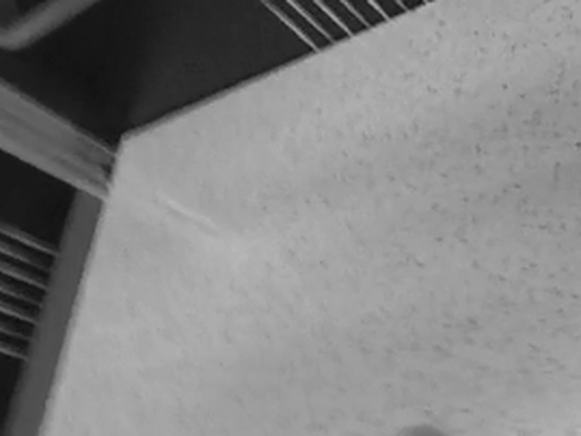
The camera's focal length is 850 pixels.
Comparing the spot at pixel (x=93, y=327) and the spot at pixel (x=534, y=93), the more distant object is the spot at pixel (x=93, y=327).
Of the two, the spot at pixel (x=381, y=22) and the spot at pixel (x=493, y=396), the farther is the spot at pixel (x=381, y=22).
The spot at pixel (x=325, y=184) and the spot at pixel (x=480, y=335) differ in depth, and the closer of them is the spot at pixel (x=480, y=335).
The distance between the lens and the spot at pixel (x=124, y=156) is 0.87 m.
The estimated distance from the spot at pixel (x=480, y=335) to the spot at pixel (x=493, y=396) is 0.04 m.
